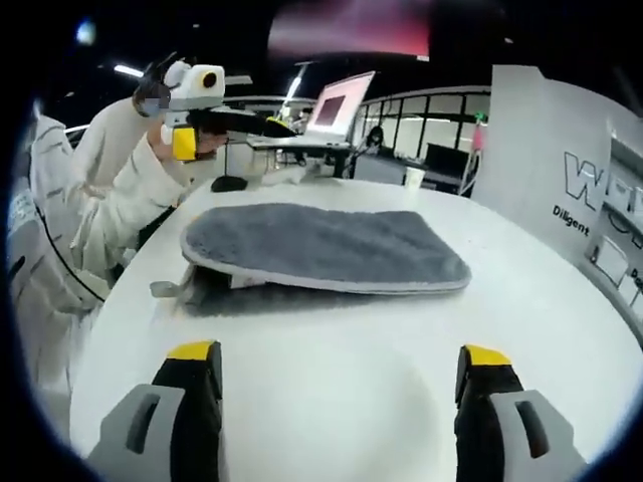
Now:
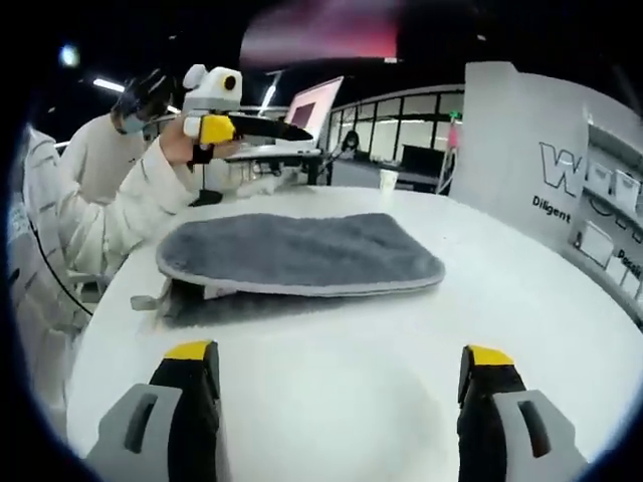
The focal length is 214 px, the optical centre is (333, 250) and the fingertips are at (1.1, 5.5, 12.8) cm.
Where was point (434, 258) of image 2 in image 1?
[461, 261]
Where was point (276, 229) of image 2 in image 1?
[307, 220]
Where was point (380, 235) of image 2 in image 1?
[410, 234]
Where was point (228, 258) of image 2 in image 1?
[257, 247]
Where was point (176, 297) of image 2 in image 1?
[200, 284]
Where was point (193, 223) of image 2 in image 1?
[219, 209]
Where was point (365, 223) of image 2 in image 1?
[394, 220]
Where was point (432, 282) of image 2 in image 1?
[460, 286]
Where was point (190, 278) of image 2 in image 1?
[216, 266]
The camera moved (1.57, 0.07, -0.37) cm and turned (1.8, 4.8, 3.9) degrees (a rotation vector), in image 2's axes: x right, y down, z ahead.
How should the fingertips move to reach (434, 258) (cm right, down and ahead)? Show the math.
Match in image 1: (461, 261)
Lens distortion: too large to triangulate
Estimated depth: about 26.3 cm
Right of the camera: about 13.5 cm
Down from the camera: about 1.0 cm
From the fingertips = (right, down, depth) - fingertips = (13.5, 1.0, 26.3) - (1.1, 5.5, 12.8) = (12.4, -4.5, 13.5) cm
Would closing now pinch that exact spot? no
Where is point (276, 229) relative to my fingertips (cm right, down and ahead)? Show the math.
Match in image 1: (307, 220)
Lens distortion: too large to triangulate
Estimated depth: about 27.6 cm
Right of the camera: about -7.5 cm
Down from the camera: about -2.8 cm
From the fingertips = (right, down, depth) - fingertips = (-7.5, -2.8, 27.6) - (1.1, 5.5, 12.8) = (-8.6, -8.3, 14.8) cm
Would closing now pinch that exact spot? no
